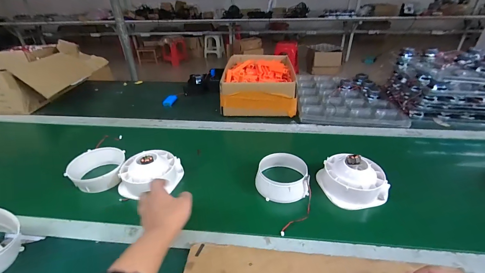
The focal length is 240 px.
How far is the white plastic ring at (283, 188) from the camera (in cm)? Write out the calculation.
Edges: (254, 180), (308, 180)
True size ≈ 12.7 cm
Apparent size = 308 - 254 = 54 px
Distance from the camera = focal length × true size / apparent size = 240 × 12.7 / 54 = 56.4 cm
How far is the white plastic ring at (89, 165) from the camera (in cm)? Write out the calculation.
Edges: (63, 173), (118, 173)
True size ≈ 14.0 cm
Apparent size = 118 - 63 = 55 px
Distance from the camera = focal length × true size / apparent size = 240 × 14.0 / 55 = 61.1 cm
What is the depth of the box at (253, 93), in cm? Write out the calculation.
Edges: (219, 85), (296, 85)
True size ≈ 31.4 cm
Apparent size = 296 - 219 = 77 px
Distance from the camera = focal length × true size / apparent size = 240 × 31.4 / 77 = 97.9 cm
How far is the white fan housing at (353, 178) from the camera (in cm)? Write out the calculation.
Edges: (316, 180), (388, 181)
True size ≈ 16.5 cm
Apparent size = √((388 - 316)² + (181 - 180)²) = 72 px
Distance from the camera = focal length × true size / apparent size = 240 × 16.5 / 72 = 55.0 cm
